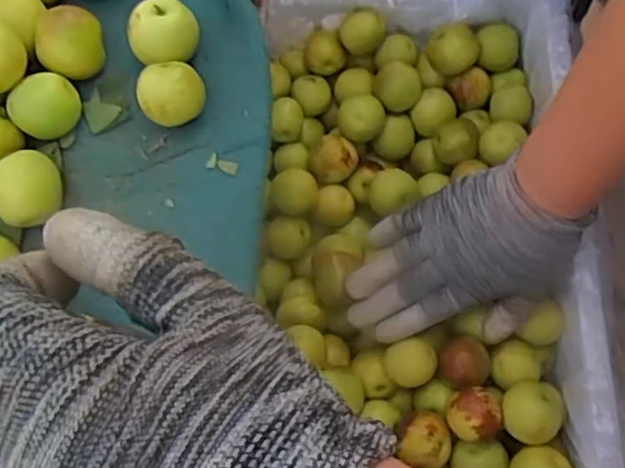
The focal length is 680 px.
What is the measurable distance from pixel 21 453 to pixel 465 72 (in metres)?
0.49

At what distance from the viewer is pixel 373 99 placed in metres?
0.55

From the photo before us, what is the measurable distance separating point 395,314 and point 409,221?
66 mm

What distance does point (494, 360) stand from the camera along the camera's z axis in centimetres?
47.7

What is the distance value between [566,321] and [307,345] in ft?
0.58

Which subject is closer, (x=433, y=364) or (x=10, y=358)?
(x=10, y=358)

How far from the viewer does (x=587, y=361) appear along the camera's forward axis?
0.44m

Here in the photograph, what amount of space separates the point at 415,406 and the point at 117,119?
288mm

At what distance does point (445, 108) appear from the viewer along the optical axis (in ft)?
1.83

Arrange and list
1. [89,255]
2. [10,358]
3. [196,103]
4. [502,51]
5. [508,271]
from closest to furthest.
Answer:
[10,358] → [89,255] → [196,103] → [508,271] → [502,51]

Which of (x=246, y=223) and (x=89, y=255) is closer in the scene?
(x=89, y=255)

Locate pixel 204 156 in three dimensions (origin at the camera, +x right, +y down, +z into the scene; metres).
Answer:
(-0.059, -0.042, 0.368)

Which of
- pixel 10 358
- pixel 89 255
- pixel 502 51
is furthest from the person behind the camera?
pixel 502 51

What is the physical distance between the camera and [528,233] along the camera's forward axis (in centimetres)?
41.7

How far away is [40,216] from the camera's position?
35.2 centimetres

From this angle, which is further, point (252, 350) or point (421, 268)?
point (421, 268)

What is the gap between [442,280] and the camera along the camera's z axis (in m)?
0.46

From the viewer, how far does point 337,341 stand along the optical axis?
50.5 cm

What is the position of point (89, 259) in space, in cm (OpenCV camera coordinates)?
(-5.8, 0.7, 17.5)

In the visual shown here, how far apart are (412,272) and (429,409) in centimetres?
10.1

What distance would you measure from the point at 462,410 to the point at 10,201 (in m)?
0.30

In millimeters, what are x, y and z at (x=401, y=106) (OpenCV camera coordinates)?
(73, -104, 558)

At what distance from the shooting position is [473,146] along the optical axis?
1.770 feet
